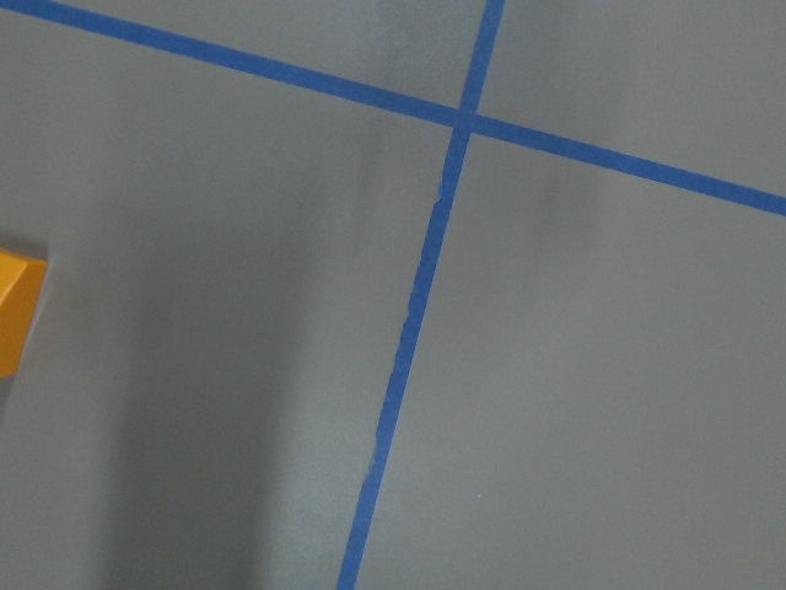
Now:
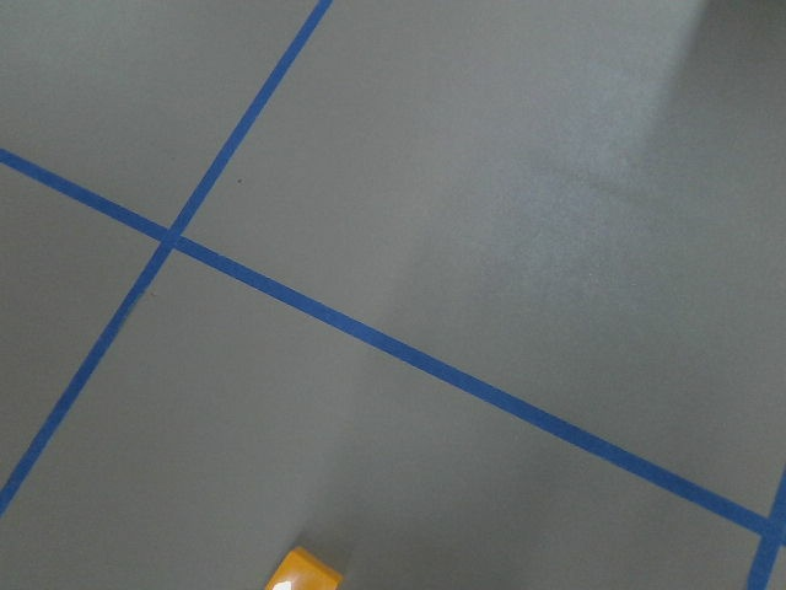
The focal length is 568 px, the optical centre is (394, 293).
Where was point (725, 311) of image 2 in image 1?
out of view
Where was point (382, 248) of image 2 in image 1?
out of view
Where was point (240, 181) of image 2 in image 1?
out of view
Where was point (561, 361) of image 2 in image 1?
out of view
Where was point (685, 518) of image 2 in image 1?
[380, 126]
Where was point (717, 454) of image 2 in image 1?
[406, 54]
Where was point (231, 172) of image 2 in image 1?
out of view
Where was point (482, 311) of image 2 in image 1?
out of view
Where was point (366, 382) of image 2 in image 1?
[15, 55]
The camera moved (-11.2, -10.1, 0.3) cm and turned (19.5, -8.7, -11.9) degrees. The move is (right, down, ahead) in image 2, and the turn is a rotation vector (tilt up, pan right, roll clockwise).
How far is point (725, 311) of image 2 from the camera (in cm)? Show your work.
Same point in image 1: out of view, so can't triangulate
Estimated depth ~ 33.9 cm
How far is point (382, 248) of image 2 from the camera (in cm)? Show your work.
Same point in image 1: out of view, so can't triangulate
Estimated depth ~ 36.8 cm
